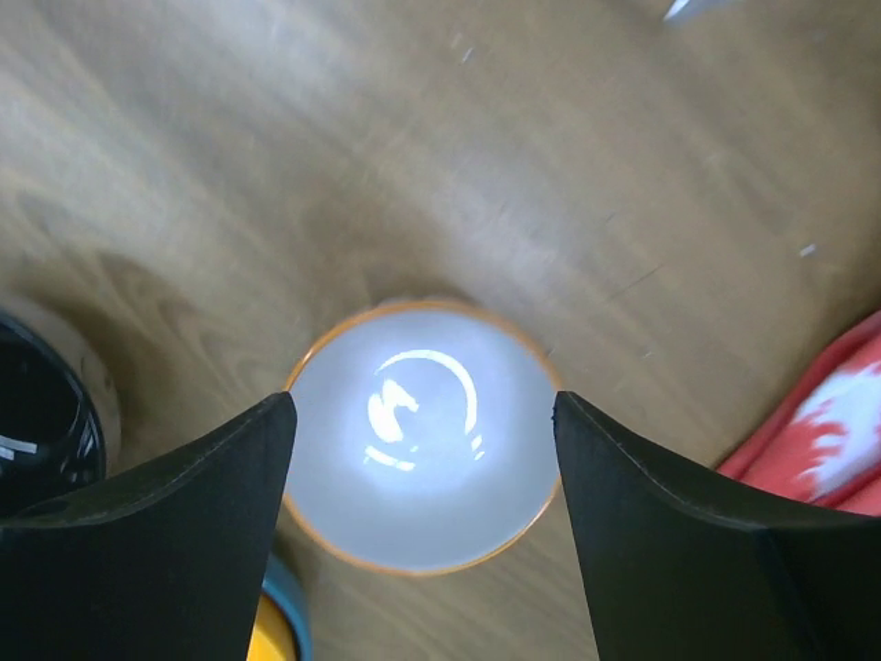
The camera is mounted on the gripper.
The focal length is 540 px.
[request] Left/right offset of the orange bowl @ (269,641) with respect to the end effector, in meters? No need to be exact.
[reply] Something like 0.06 meters to the left.
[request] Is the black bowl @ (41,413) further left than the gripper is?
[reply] yes
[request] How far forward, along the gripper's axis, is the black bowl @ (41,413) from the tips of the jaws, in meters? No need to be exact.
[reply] 0.04 meters along the approach axis.
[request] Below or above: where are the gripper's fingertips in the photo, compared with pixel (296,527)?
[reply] In the photo, the gripper's fingertips are above pixel (296,527).
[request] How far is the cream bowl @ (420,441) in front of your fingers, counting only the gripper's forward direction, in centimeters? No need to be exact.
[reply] 4 centimeters in the pointing direction.
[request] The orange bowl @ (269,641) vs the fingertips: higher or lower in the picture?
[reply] In the picture, the orange bowl @ (269,641) appears lower than the fingertips.
